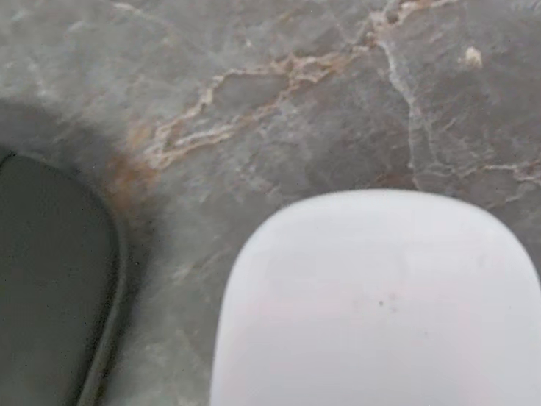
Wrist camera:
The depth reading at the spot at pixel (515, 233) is 9.6 cm.
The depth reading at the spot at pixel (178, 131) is 11.4 cm.
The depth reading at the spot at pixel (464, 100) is 9.8 cm.
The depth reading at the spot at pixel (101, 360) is 10.4 cm.
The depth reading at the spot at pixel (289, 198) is 10.8 cm.
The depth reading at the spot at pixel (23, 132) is 12.3 cm.
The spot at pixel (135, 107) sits 11.7 cm from the camera.
